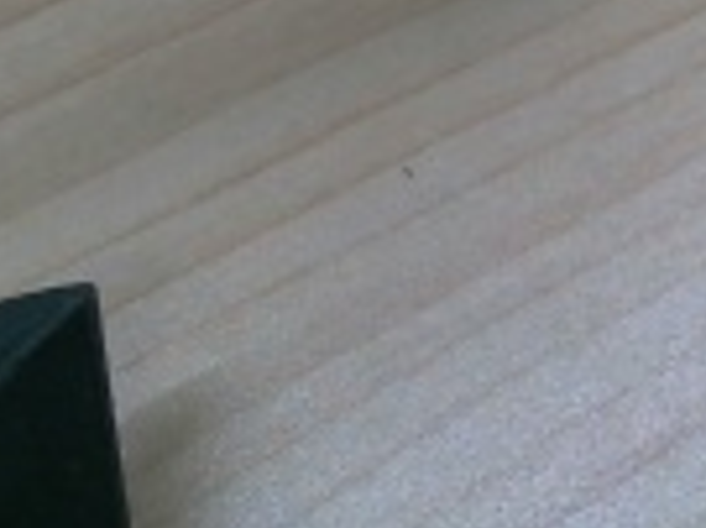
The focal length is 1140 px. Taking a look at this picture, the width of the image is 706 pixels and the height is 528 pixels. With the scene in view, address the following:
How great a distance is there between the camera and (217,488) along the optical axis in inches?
5.44

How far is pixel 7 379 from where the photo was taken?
0.085 m

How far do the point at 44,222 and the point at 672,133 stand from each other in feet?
0.278

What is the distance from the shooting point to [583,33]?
0.160 m

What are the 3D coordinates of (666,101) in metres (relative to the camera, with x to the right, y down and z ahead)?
(0.044, -0.023, 0.153)

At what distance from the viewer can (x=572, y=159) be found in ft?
0.495

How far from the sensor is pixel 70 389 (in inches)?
3.70

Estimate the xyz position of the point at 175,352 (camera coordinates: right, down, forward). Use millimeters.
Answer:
(-21, 11, 147)

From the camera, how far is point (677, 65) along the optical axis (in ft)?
0.509

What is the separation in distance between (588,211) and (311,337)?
1.55 inches

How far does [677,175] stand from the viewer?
14.7 centimetres

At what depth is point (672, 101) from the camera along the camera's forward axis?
153 mm

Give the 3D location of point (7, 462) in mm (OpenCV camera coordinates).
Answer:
(-24, 14, 85)

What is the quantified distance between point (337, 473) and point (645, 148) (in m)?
0.059

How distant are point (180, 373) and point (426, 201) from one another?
0.038m

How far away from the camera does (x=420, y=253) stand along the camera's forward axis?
14.8 centimetres

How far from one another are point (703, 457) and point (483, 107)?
0.057 meters
